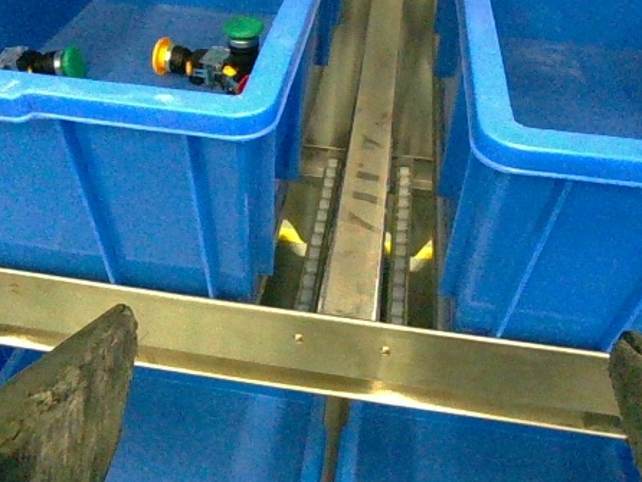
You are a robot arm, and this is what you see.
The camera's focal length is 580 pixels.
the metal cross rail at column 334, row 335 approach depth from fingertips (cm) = 18.2
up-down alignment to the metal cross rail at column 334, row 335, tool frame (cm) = down 17.0
